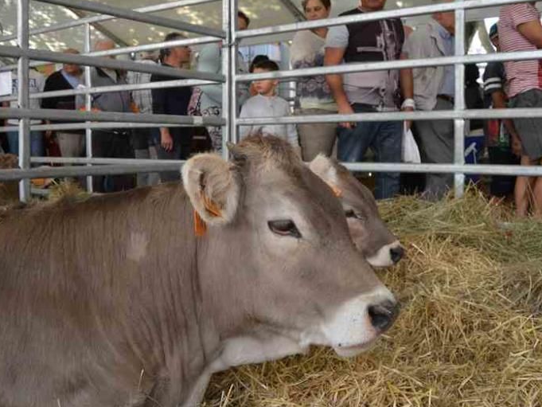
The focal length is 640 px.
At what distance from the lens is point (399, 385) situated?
8.53 ft

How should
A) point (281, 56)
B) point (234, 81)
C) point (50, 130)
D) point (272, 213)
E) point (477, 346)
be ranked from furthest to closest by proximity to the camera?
point (281, 56), point (50, 130), point (234, 81), point (477, 346), point (272, 213)

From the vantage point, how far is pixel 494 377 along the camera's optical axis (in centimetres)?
269

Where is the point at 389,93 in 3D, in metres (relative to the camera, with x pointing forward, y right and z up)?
(5.82, 1.09, 1.01)

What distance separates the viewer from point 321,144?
6.03m

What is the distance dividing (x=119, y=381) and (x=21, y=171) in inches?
71.2

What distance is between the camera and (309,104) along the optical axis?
19.9ft

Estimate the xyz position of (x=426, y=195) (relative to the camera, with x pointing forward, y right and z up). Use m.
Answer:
(5.34, 1.30, 0.07)

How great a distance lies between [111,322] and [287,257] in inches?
29.6

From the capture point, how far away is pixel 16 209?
9.76 ft

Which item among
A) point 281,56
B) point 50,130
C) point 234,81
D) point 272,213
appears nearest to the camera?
point 272,213

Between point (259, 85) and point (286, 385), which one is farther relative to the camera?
point (259, 85)

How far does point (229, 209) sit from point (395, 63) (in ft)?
8.90

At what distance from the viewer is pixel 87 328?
250 cm

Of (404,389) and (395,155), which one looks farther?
(395,155)

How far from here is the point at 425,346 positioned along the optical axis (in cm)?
298

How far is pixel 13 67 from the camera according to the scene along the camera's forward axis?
741 cm

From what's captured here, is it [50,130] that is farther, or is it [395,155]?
[50,130]

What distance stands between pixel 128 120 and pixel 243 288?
2147 millimetres

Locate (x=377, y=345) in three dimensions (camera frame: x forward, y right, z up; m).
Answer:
(2.99, 0.50, -0.66)

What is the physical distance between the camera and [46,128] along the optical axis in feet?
23.5

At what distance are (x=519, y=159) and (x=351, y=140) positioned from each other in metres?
2.12

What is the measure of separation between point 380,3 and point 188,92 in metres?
2.80
